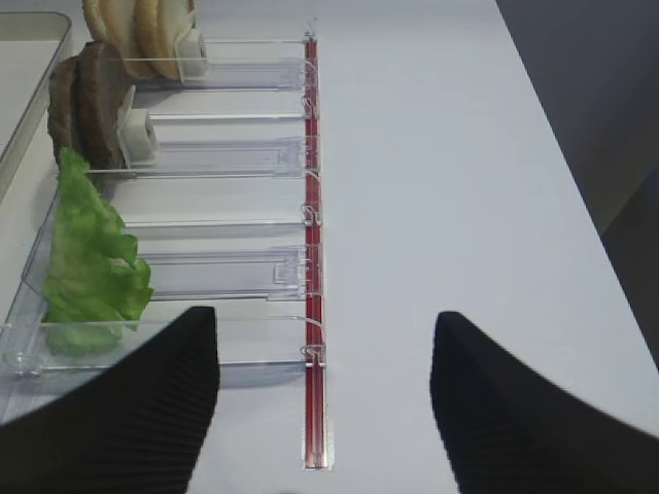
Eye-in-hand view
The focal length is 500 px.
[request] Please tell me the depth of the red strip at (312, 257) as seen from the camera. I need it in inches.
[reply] Around 13.7in
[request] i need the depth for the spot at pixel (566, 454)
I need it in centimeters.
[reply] Around 6.2cm
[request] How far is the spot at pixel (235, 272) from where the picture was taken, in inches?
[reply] Around 13.3in
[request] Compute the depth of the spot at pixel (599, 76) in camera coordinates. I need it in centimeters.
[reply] Around 70.2cm
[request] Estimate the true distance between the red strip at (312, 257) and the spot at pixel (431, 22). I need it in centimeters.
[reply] Around 32.1cm
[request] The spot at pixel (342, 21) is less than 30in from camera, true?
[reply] Yes
